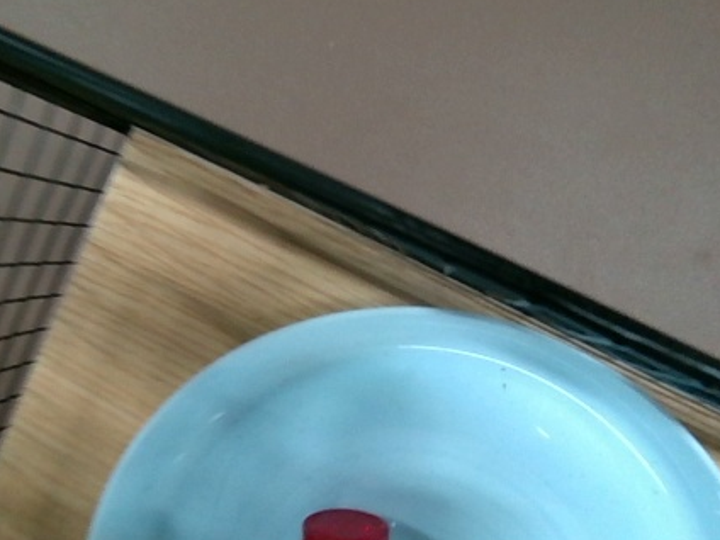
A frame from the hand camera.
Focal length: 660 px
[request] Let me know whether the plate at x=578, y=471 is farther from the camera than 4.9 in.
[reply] yep
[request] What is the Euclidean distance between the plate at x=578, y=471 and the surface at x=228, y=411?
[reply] ~3.9 in
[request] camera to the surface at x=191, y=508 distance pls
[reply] ~7.3 in
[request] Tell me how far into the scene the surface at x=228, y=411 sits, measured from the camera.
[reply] ~7.2 in
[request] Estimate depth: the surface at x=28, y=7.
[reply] ~14.6 in
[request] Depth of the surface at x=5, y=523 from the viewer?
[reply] ~7.9 in
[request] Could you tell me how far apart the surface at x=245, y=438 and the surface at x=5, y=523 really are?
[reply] ~3.5 in
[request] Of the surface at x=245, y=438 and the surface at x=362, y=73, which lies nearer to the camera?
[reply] the surface at x=245, y=438
